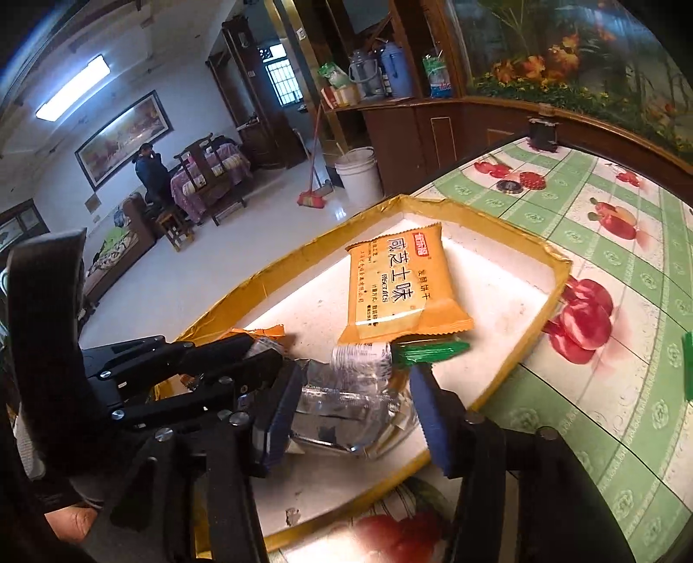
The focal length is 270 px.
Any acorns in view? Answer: No
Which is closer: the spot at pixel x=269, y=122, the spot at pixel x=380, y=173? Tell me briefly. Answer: Looks like the spot at pixel x=380, y=173.
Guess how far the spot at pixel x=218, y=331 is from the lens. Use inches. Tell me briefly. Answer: Roughly 8.6 inches.
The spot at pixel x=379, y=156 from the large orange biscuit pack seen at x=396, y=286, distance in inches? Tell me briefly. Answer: They're about 63.9 inches apart.
